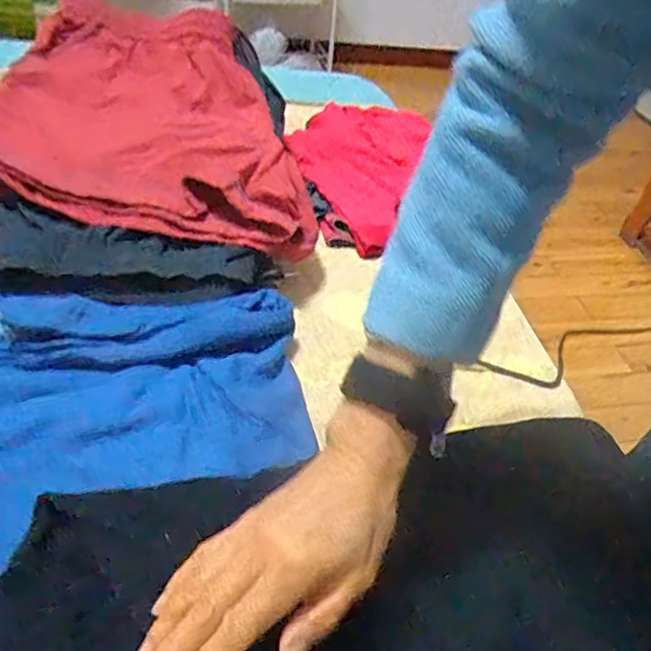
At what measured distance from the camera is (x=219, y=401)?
476 mm

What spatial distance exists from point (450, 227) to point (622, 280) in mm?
1504

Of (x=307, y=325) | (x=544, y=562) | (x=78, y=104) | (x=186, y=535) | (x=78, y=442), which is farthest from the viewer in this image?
(x=78, y=104)

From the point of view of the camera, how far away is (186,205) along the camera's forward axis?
0.564m

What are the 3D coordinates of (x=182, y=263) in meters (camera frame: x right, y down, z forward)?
(-0.118, -0.050, 0.530)

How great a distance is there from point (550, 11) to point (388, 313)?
15.5cm

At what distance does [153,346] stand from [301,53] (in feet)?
6.763

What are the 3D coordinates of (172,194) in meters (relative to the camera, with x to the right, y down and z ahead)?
(-0.133, -0.113, 0.565)

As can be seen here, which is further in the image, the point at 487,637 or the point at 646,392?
the point at 646,392

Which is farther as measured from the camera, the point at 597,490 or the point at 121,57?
the point at 121,57

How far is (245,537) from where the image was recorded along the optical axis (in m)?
0.316

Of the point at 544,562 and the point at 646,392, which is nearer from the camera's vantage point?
the point at 544,562

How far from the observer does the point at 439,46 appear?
8.862 feet

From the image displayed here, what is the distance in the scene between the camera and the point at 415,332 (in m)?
0.325

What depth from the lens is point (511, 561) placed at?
0.488 meters

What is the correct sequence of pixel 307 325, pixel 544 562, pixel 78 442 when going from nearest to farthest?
pixel 78 442 → pixel 544 562 → pixel 307 325

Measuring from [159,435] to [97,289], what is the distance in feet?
0.437

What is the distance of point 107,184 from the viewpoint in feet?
1.799

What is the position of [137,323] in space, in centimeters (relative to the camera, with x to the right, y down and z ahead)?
(-14.8, 0.0, 50.1)

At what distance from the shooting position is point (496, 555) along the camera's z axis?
493mm

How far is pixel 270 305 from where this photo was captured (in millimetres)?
529

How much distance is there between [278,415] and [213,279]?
13.1 cm

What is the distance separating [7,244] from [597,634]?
0.542 m
